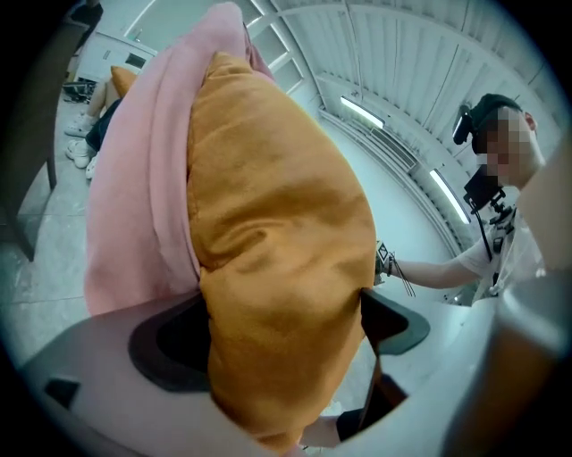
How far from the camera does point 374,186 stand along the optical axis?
3193 millimetres

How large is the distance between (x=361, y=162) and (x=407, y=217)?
1.939 meters

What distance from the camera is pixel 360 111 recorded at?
2.127 metres

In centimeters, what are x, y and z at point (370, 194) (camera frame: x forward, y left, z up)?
(325.4, -220.2, 89.9)

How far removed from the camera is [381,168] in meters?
3.074

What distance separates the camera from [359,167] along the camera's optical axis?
3332mm

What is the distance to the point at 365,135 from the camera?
2.865 meters

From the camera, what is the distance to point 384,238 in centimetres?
312.6

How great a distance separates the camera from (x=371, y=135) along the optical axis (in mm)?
2632

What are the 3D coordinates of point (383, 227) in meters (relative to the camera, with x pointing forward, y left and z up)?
(3.133, -2.514, 0.009)

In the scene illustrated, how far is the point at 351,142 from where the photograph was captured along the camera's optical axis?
336.6 centimetres

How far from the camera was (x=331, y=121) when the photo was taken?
11.664 feet

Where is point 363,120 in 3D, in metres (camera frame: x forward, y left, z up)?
(2.742, -1.975, 2.821)

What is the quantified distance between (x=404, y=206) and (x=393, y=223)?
538 mm
